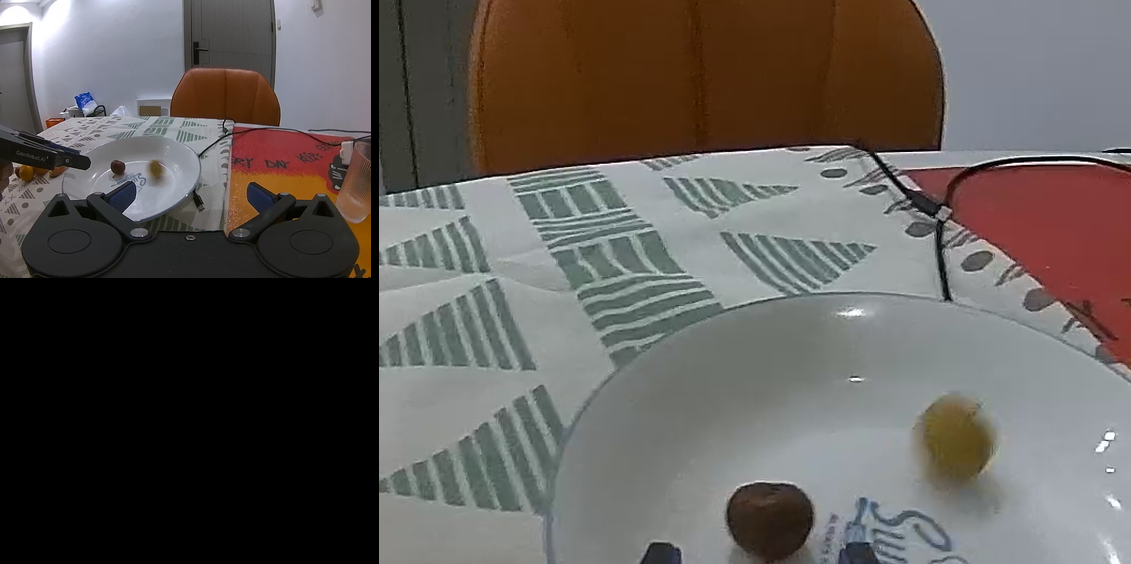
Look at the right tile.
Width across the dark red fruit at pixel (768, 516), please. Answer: ~2.6 cm
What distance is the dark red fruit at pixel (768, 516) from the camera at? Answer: ~22.4 cm
